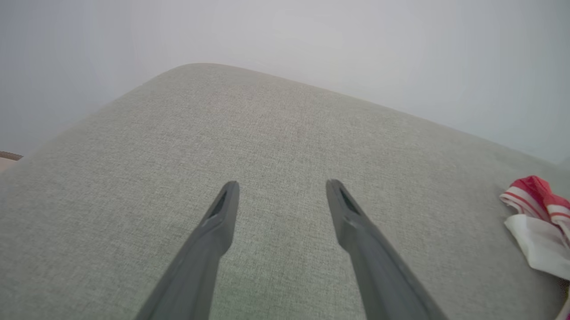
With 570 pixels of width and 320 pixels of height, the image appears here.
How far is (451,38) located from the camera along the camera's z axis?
0.460 metres

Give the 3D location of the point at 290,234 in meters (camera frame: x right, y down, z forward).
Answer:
(0.007, 0.065, 0.171)

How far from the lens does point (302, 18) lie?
48.8 cm

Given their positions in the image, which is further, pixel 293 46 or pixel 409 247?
pixel 293 46

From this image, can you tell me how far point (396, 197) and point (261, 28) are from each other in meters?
0.485

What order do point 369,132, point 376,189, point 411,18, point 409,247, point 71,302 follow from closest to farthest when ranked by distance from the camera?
point 71,302 → point 409,247 → point 376,189 → point 369,132 → point 411,18

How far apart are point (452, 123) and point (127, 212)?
721 mm

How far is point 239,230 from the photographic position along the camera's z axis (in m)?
0.167

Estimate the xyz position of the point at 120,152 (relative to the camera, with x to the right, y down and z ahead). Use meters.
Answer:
(-0.158, -0.001, 0.210)

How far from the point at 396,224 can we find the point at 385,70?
0.454 metres

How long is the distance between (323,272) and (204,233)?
0.116 metres

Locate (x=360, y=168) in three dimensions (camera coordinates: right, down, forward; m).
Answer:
(0.088, 0.017, 0.240)

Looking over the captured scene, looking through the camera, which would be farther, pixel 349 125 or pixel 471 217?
pixel 349 125

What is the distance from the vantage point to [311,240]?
171mm

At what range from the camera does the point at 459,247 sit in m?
0.184

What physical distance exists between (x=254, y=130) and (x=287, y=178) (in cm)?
8.5

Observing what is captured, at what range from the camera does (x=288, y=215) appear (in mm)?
183

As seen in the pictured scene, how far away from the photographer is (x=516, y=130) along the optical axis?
0.551 m

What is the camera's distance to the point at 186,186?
7.50 inches

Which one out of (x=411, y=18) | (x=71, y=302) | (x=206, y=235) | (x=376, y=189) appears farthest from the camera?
(x=411, y=18)

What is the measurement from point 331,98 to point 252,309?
33.3cm

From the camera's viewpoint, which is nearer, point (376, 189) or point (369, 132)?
point (376, 189)

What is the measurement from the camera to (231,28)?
1.723 feet
